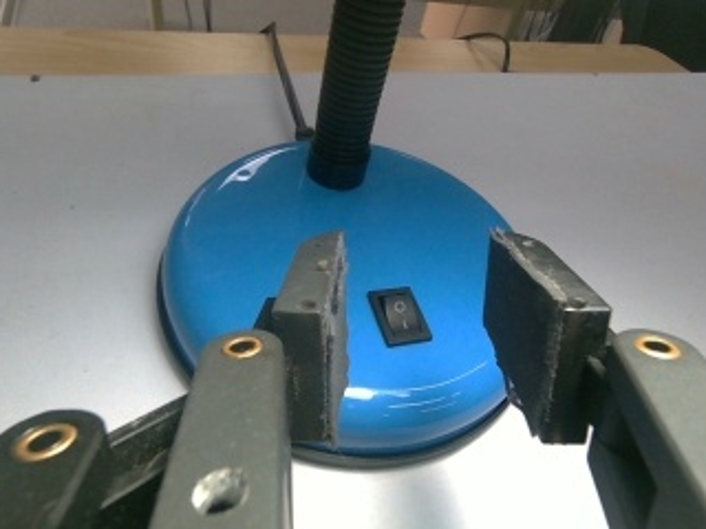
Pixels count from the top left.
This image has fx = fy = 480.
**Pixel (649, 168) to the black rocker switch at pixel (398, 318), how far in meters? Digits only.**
0.248

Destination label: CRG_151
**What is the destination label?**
CRG_151

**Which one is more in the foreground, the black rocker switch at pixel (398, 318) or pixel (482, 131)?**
black rocker switch at pixel (398, 318)

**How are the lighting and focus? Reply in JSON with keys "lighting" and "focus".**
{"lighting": "bright enough, with glossy reflections", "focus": "slightly soft"}

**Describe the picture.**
Two dark gripper jaws are open in front of a round, glossy blue base with a black switch and a ribbed black stem, on a light grey table.

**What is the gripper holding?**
The gripper doesn't appear to be holding anything, as its jaws are open.

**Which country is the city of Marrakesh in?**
Marrakesh is in Morocco.

